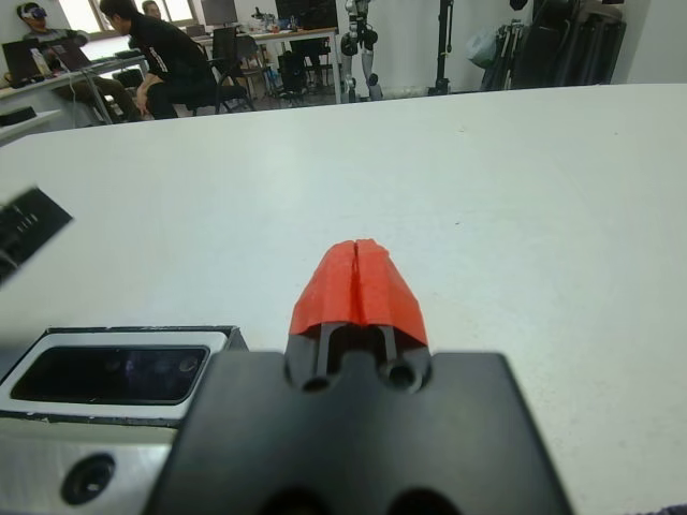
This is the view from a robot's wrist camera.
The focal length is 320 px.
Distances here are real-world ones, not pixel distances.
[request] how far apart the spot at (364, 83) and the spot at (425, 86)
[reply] ~0.564 m
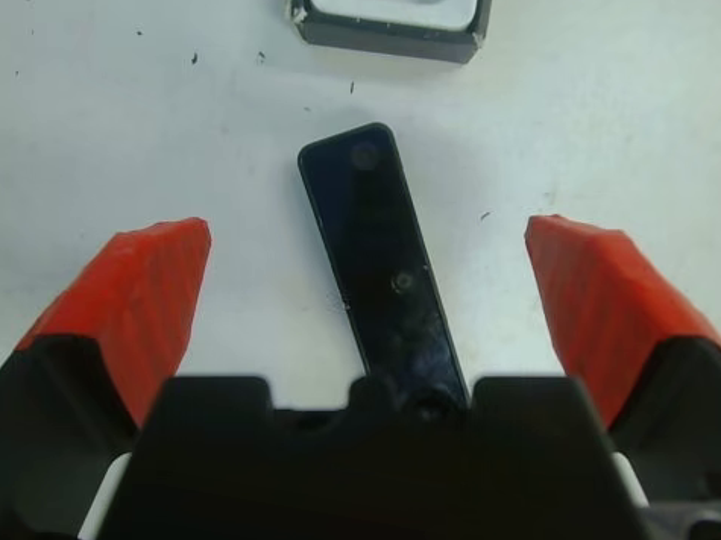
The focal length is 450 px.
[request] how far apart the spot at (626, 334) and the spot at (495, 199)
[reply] ~0.066 m
